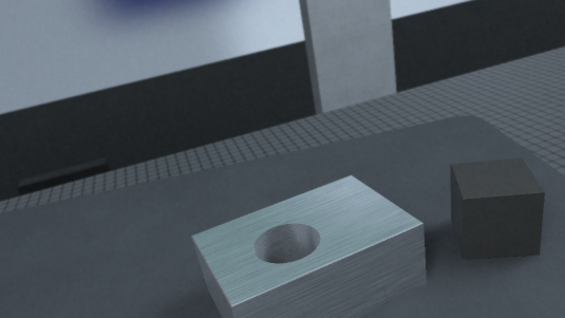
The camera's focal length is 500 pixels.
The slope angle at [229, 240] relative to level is 0 degrees.
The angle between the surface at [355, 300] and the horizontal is 90 degrees.
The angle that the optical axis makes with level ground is 24 degrees.
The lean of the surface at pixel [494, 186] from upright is 90 degrees.
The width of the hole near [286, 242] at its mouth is 1.3 inches.
